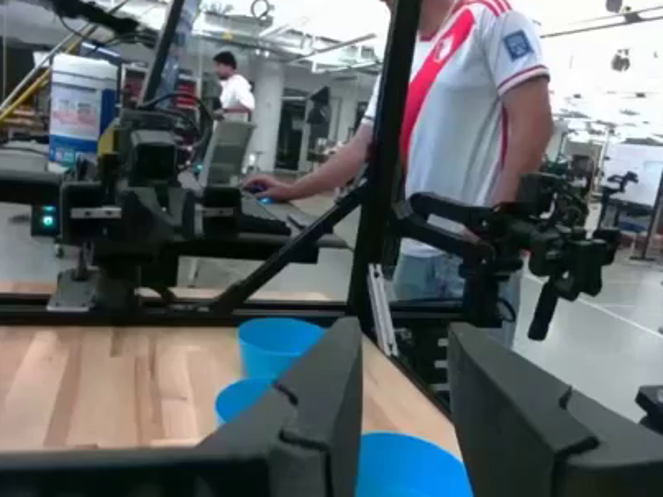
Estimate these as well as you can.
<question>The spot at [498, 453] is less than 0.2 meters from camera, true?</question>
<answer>Yes.</answer>
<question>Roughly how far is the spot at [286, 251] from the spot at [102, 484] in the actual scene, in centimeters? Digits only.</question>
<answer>68.8</answer>
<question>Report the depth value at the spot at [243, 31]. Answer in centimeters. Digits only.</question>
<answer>413.8</answer>
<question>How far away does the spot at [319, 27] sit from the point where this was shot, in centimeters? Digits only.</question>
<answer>414.2</answer>
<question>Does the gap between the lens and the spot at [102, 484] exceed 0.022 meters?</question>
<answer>Yes.</answer>
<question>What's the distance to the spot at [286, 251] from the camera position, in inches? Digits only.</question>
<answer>28.5</answer>
